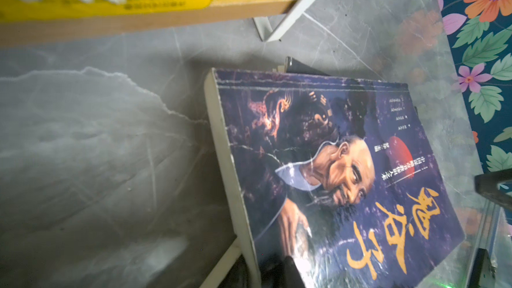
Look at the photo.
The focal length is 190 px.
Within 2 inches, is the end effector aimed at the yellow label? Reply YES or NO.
NO

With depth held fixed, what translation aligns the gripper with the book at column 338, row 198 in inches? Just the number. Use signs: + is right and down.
1.7, -0.5

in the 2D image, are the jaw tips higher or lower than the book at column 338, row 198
lower

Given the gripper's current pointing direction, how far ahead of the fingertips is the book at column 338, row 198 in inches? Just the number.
1.3

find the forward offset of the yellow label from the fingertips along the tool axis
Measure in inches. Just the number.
0.8

